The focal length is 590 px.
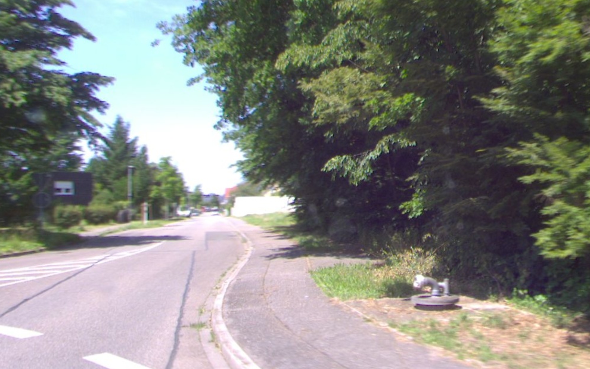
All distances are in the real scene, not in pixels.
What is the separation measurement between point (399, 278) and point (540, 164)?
4.10 meters

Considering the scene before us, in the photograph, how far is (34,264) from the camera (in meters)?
16.3

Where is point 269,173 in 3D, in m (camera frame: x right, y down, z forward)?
(-1.27, -0.59, 32.54)

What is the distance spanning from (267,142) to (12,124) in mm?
9467

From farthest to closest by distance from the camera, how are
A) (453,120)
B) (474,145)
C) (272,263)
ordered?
(272,263)
(453,120)
(474,145)

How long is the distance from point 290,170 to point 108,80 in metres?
8.08

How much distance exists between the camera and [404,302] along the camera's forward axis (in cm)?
811

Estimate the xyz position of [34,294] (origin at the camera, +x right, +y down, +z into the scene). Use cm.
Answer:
(-434, 183, 1089)

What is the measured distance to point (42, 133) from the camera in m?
25.1

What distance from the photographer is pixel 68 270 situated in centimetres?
1473

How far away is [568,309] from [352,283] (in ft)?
12.9

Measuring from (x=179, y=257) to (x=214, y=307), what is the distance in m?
9.56

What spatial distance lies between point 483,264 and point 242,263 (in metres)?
7.56

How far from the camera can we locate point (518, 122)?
646cm

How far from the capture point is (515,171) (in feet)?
26.7

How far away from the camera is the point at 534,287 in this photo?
26.0 feet

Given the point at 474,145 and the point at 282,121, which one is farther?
the point at 282,121

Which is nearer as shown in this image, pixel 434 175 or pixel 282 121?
pixel 434 175

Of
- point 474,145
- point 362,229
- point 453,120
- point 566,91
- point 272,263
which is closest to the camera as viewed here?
point 566,91

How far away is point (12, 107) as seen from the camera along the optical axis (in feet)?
84.9

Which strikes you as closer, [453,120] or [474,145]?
[474,145]

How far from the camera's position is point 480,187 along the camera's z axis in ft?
31.1

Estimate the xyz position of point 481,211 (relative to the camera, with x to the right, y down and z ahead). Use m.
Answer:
(2.74, 0.38, 8.27)
